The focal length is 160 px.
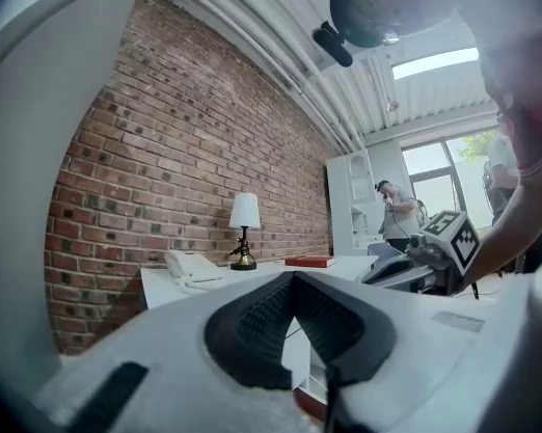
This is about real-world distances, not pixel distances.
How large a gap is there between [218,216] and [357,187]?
154.6 centimetres

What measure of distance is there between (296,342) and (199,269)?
1.241 feet

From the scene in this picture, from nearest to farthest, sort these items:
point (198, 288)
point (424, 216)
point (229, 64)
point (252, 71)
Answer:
point (198, 288)
point (229, 64)
point (252, 71)
point (424, 216)

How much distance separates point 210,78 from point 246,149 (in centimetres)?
57.6

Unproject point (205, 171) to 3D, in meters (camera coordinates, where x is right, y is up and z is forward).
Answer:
(-0.361, 0.234, 0.801)

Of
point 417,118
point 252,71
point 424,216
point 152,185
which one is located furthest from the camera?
point 417,118

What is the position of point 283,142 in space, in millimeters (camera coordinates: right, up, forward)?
(113, 693, 1361)

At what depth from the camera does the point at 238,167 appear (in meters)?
0.964

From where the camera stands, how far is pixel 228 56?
3.027 ft

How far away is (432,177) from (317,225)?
2599mm

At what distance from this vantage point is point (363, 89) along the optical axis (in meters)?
1.659

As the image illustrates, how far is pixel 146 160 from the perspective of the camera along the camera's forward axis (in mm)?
587

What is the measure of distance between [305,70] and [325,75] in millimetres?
259

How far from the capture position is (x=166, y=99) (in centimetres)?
62.5

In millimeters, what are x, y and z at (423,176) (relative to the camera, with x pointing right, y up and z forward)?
(2840, 690, 2074)

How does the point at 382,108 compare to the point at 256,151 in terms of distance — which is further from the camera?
the point at 382,108

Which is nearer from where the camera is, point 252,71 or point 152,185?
point 152,185

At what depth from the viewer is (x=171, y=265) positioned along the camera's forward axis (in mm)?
504

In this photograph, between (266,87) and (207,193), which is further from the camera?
(266,87)

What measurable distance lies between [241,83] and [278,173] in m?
0.837

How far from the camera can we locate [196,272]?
476mm

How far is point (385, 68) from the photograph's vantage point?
46.16 inches

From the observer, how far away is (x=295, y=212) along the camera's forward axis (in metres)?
1.370
